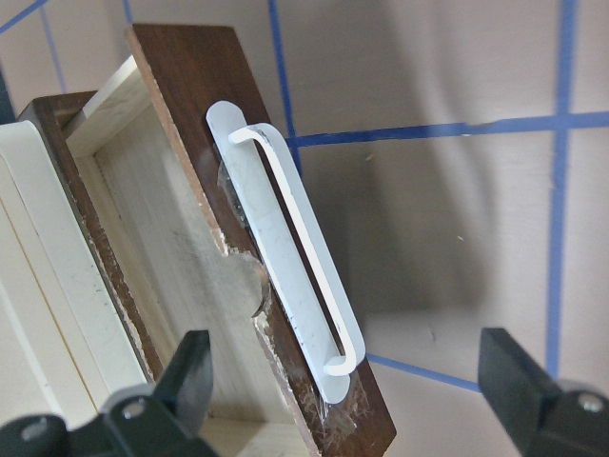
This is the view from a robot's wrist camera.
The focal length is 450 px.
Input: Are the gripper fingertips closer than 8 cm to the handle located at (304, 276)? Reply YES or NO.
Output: NO
